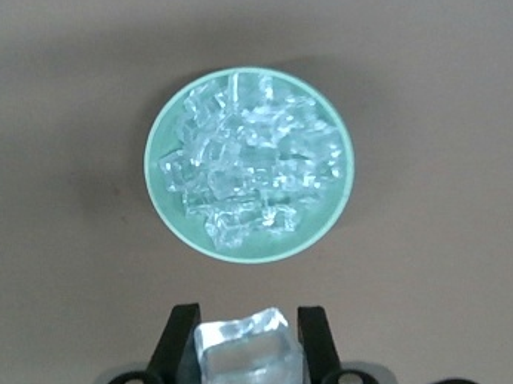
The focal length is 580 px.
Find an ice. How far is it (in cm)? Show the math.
Pixel: (252, 160)
Edges: (185, 209), (314, 101)
Size in the image = √((314 − 185)² + (209 − 101)²) = 168 px
Real size ≈ 11.4 cm
Distance from the camera = focal length × real size ÷ size in the image = 580 × 11.4 ÷ 168 = 39.4 cm
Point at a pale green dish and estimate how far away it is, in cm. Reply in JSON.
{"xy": [154, 171], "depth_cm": 37.2}
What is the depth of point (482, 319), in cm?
46.6
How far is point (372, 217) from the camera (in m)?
0.437
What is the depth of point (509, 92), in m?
0.412
